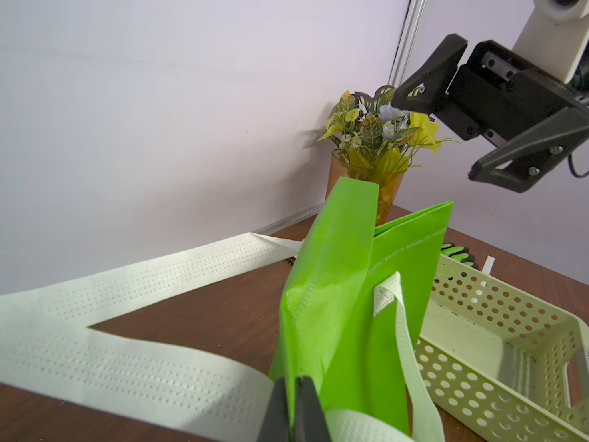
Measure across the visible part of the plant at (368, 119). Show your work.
Real size ≈ 20.7 cm
Edge pixels: (345, 92), (408, 166)
Apparent size = √((408 - 345)² + (166 - 92)²) = 97 px
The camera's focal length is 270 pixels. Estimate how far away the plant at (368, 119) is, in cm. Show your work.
Depth = focal length × real size / apparent size = 270 × 20.7 / 97 = 57.6 cm
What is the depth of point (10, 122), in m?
0.274
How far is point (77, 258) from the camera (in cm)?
36.6
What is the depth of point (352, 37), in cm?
62.5
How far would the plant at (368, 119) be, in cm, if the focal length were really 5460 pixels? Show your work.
Depth = focal length × real size / apparent size = 5460 × 20.7 / 97 = 1165.2 cm
